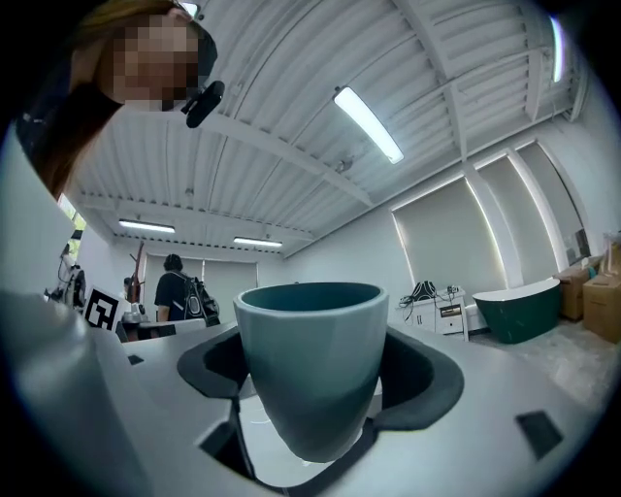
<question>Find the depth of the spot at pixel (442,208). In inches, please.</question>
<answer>Approximately 91.3 in</answer>
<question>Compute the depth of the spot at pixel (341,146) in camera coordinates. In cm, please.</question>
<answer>Approximately 196.0 cm</answer>
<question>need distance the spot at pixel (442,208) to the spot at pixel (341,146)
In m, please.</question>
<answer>Approximately 2.353 m</answer>
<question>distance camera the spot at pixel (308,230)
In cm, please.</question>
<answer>Approximately 461.8 cm</answer>
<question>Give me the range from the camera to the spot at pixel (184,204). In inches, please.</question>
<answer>Approximately 98.6 in</answer>
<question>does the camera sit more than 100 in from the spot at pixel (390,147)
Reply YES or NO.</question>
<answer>NO</answer>
